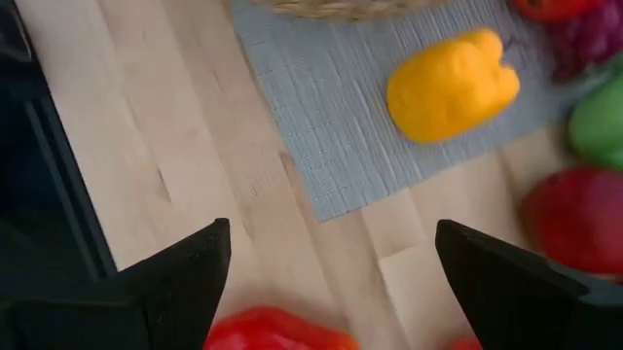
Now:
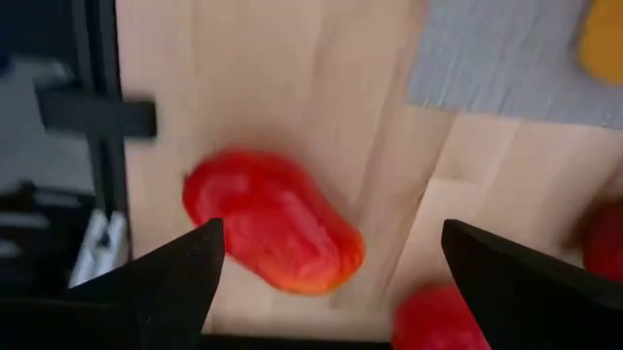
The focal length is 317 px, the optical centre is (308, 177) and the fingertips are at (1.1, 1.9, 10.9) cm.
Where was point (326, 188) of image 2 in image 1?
[307, 311]
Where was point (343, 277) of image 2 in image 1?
out of view
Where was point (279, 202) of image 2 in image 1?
[274, 344]
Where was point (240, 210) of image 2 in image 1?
out of view
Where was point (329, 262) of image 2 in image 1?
out of view
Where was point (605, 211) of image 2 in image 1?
[526, 204]
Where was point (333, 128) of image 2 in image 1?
[284, 266]
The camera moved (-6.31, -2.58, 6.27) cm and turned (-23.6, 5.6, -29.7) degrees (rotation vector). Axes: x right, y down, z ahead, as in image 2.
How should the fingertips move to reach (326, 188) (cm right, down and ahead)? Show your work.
Match in image 1: (307, 311)
Lens distortion: small
Without the rotation = (307, 311) rotated by (23.6, -5.6, 29.7) degrees = (248, 155)
Disparity in x = 248 - 326 = -78 px
Pixels from centre = 248 - 308 = -60 px
Depth = (focal length · move right - pixels from centre · move ahead) / disparity = (317 · (-6.31) - (-60) · 6.27) / (-78) = (-2000.27 - (-376.2)) / (-78) = -1624.07 / (-78) = 20.8 cm
Right of the camera = (x - centre x) · depth / focal length = (326 - 308) · 20.8 / 317 = 1.2 cm
Down from the camera = (y - centre y) · depth / focal length = (188 - 177) · 20.8 / 317 = 0.7 cm
From the fingertips = (right, down, depth) - fingertips = (1.2, 0.7, 20.8) - (1.1, 1.9, 10.9) = (0.1, -1.2, 9.9) cm
Between the fingers? no
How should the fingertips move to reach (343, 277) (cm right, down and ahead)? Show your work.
Match in image 1: out of view, so can't triangulate
Estimated depth ≈ 18.4 cm
Right of the camera = (x - centre x) · depth / focal length = (343 - 308) · 18.4 / 317 = 2.0 cm
Down from the camera = (y - centre y) · depth / focal length = (277 - 177) · 18.4 / 317 = 5.8 cm
From the fingertips = (right, down, depth) - fingertips = (2.0, 5.8, 18.4) - (1.1, 1.9, 10.9) = (0.9, 3.9, 7.5) cm
Between the fingers? no
